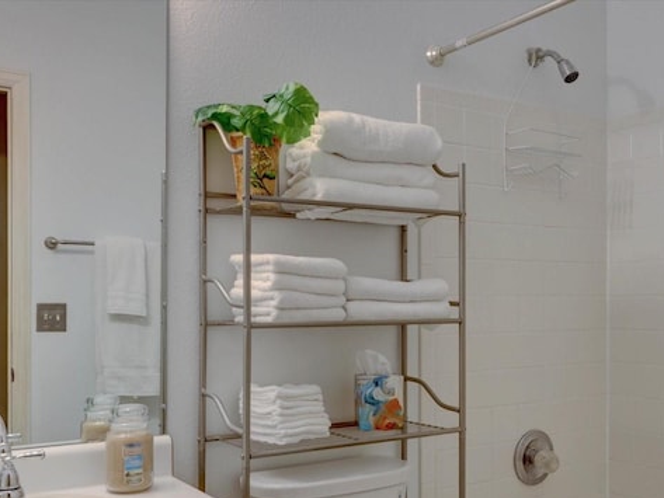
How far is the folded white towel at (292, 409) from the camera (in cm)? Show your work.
Endpoints: (251, 409), (325, 407)
Real size ≈ 16.2 cm
Size in the image = √((325 - 251)² + (409 - 407)²) = 74 px
Focal length ≈ 770 px
Distance from the camera = focal length · real size / size in the image = 770 · 16.2 / 74 = 168.6 cm
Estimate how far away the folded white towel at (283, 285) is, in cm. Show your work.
Endpoints: (235, 280), (345, 287)
Real size ≈ 23.8 cm
Size in the image = √((345 - 235)² + (287 - 280)²) = 110 px
Distance from the camera = focal length · real size / size in the image = 770 · 23.8 / 110 = 166.6 cm
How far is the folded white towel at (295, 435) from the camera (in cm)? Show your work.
Endpoints: (250, 439), (330, 435)
Real size ≈ 17.3 cm
Size in the image = √((330 - 250)² + (439 - 435)²) = 80 px
Distance from the camera = focal length · real size / size in the image = 770 · 17.3 / 80 = 166.5 cm
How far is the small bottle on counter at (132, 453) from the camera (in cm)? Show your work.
Endpoints: (129, 403), (129, 493)
Real size ≈ 18.3 cm
Size in the image = 493 - 403 = 90 px
Distance from the camera = focal length · real size / size in the image = 770 · 18.3 / 90 = 156.6 cm
